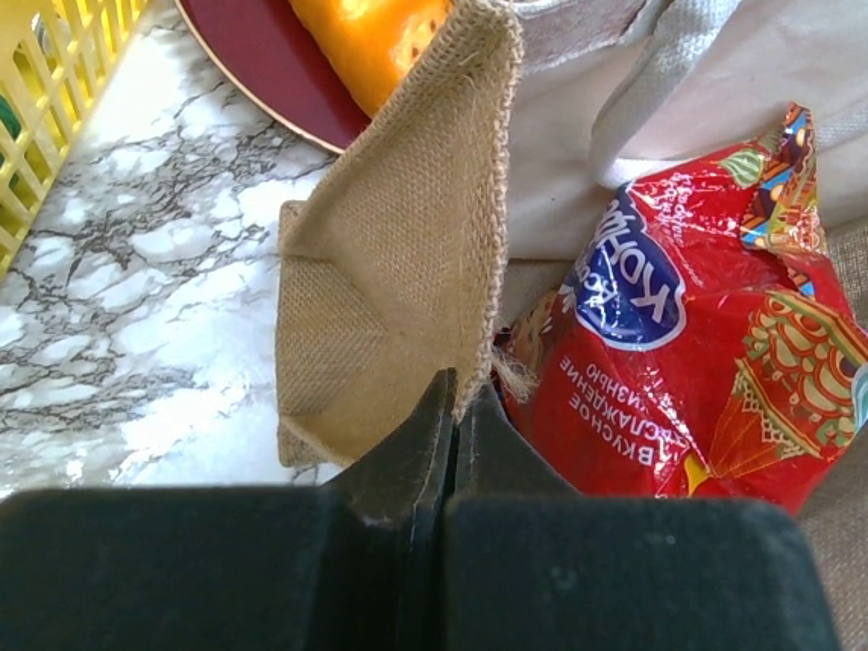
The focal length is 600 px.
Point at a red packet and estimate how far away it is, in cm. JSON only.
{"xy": [682, 349], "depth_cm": 23.7}
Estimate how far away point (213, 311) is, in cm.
32.3
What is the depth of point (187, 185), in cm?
32.9
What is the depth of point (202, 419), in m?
0.312
